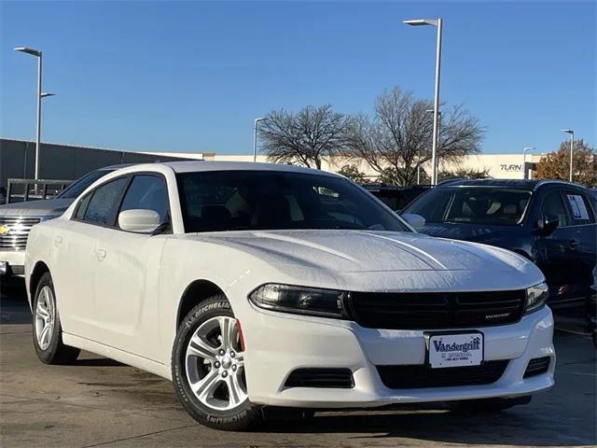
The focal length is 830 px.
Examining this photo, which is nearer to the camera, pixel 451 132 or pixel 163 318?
pixel 163 318

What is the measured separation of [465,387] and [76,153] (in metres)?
47.5

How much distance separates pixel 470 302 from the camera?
4.37 m

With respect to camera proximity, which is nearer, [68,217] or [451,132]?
[68,217]

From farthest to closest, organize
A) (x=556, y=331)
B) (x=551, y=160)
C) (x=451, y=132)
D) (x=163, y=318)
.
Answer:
(x=551, y=160) → (x=451, y=132) → (x=556, y=331) → (x=163, y=318)

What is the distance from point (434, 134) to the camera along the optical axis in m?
26.0

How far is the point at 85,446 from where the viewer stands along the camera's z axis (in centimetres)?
437

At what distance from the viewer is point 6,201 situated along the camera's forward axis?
590 inches

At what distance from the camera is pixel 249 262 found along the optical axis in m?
4.43

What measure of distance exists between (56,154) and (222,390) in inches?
1783

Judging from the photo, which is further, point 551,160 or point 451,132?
point 551,160

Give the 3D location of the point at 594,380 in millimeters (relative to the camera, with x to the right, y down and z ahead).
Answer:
(2370, 1250, 6609)

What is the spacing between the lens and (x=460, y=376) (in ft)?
14.2

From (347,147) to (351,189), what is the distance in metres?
39.8

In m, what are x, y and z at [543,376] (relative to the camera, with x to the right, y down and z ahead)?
(1.41, 0.88, 4.75)

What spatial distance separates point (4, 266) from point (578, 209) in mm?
7071

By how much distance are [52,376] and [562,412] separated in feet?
12.0

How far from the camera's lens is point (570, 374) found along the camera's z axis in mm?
6820

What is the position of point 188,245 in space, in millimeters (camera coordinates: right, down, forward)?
(-658, 132, 4957)

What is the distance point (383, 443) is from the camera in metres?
4.51

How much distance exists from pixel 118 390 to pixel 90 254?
0.99 m

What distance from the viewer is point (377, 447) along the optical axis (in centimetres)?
442

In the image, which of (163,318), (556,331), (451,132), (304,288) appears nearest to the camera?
(304,288)
